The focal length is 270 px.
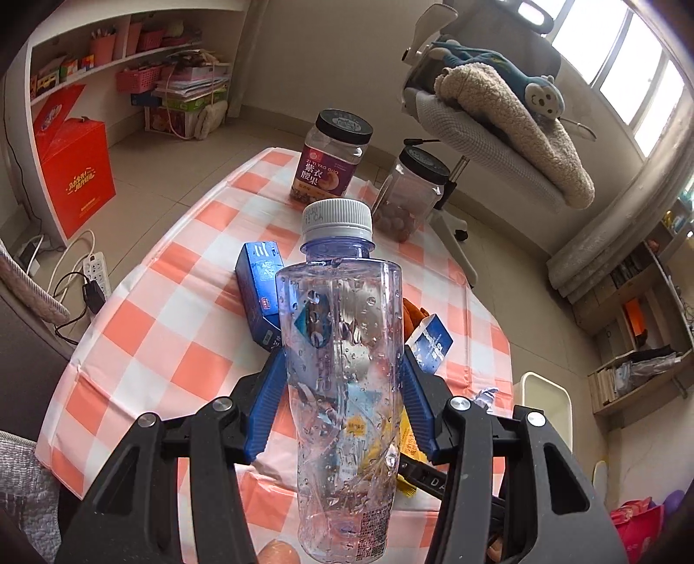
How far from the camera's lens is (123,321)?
247mm

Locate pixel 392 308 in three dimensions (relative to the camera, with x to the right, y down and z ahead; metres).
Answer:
(0.020, 0.008, 0.103)

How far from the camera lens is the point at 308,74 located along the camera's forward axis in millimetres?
958

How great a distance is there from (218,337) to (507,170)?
23.77 inches

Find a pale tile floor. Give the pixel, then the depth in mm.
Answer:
(143, 161), 785 mm

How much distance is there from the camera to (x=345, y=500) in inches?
3.43

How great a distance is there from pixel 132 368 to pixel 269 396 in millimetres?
257

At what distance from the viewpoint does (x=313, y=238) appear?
4.33 inches

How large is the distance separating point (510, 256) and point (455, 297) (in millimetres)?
1076

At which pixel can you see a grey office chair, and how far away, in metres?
(482, 135), 0.419 metres

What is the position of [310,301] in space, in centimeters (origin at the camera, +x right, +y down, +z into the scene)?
(-1.1, 0.5, 9.7)

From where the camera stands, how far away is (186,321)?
0.283 m

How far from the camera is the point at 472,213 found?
132.1 centimetres

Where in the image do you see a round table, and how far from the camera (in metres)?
[165, 313], 0.278 metres

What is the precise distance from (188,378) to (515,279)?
1.364 m

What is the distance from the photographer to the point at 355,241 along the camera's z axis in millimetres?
110

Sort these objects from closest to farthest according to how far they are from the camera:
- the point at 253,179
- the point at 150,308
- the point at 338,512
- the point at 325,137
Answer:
the point at 338,512 < the point at 150,308 < the point at 325,137 < the point at 253,179

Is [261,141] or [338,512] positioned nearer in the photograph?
[338,512]

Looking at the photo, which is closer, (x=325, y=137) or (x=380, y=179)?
(x=325, y=137)

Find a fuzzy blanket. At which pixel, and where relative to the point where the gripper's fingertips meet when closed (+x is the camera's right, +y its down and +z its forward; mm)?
(516,126), offset (368, -372, 263)

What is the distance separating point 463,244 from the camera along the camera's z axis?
3.652 feet
